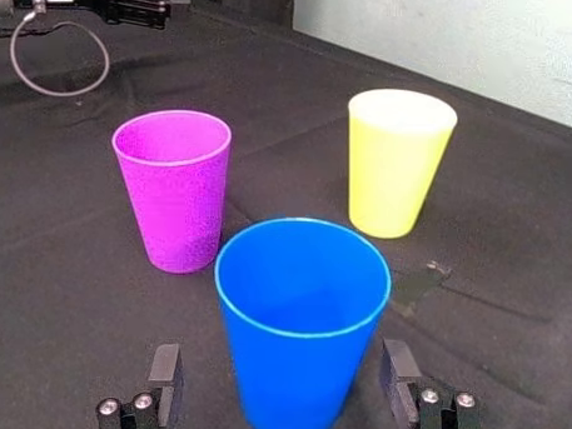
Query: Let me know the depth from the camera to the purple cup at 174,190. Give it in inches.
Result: The camera is 9.8 in from the purple cup at 174,190.
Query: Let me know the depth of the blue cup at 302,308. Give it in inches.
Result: The camera is 9.1 in from the blue cup at 302,308.
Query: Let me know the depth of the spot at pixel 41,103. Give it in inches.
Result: The camera is 18.8 in from the spot at pixel 41,103.
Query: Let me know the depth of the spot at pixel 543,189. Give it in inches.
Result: The camera is 15.5 in from the spot at pixel 543,189.
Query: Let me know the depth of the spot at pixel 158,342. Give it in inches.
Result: The camera is 9.9 in from the spot at pixel 158,342.
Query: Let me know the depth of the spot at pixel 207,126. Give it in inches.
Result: The camera is 11.3 in from the spot at pixel 207,126.
